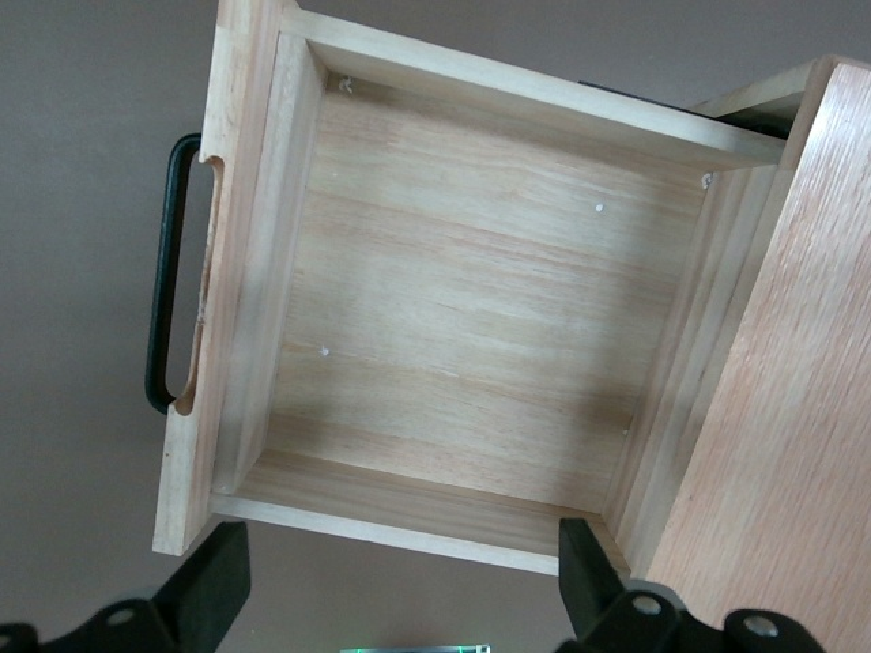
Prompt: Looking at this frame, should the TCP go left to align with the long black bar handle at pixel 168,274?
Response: yes

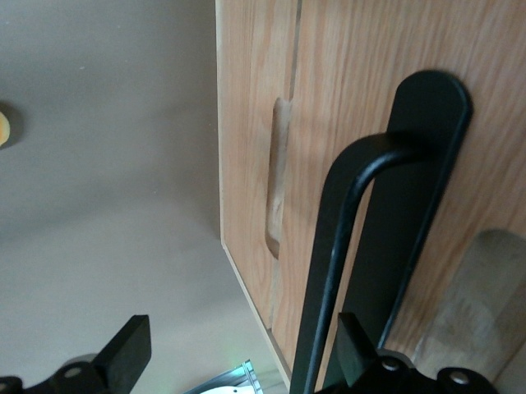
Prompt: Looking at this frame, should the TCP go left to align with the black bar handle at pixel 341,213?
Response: no

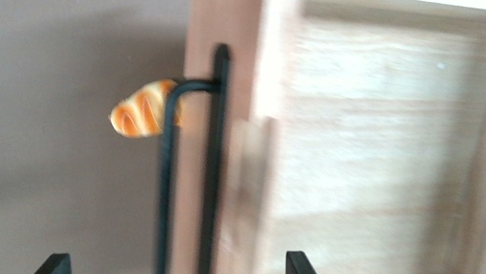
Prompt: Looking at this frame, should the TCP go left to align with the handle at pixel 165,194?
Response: yes

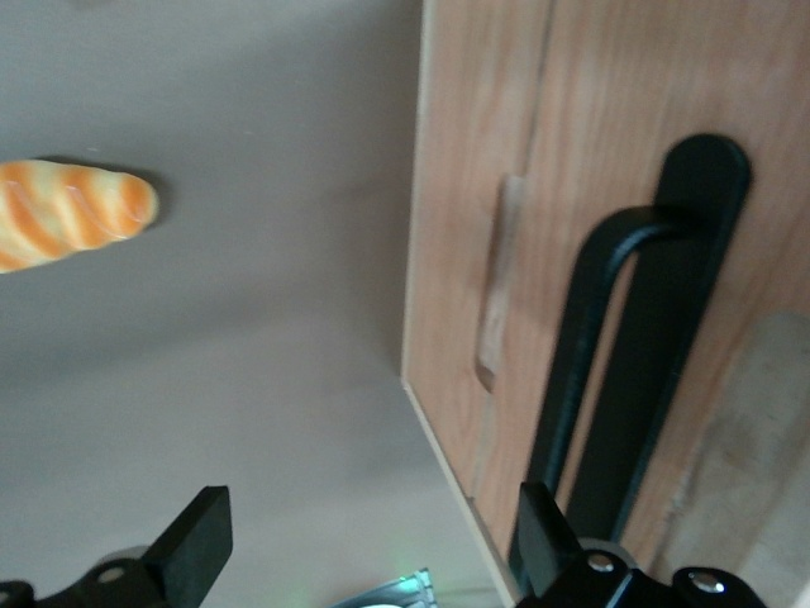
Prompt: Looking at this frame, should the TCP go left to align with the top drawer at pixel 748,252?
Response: no

